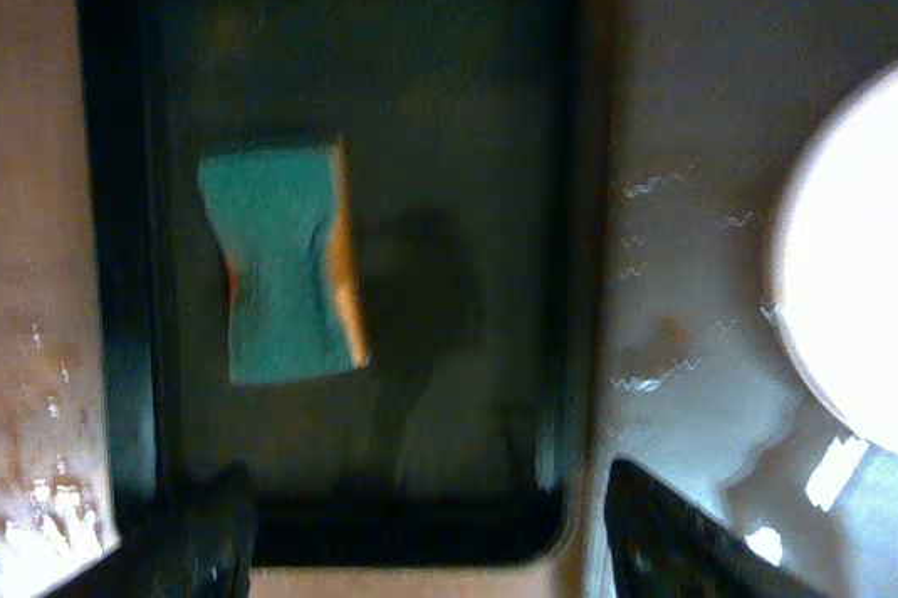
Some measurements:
**Judged from the camera's view, is the sentence 'the sponge is not on the gripper's left' false or true?**
False

**To get the sponge centred in the shot as soon as possible, should the camera turn right or left?**
Left

